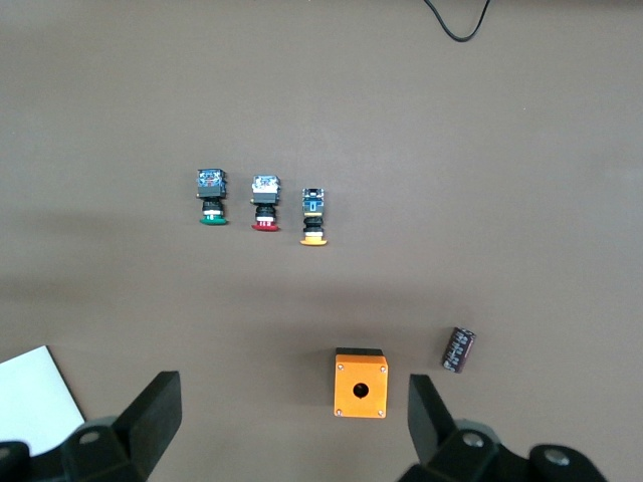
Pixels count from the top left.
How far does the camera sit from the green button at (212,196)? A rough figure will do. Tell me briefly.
Depth: 56 cm.

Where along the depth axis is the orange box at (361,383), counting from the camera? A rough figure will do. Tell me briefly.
Its depth is about 54 cm.

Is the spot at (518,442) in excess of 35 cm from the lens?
yep

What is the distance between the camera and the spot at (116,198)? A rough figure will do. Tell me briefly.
The depth is 59 cm.

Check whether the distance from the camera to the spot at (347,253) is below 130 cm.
yep

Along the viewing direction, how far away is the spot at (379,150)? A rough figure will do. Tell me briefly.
57 cm, roughly.

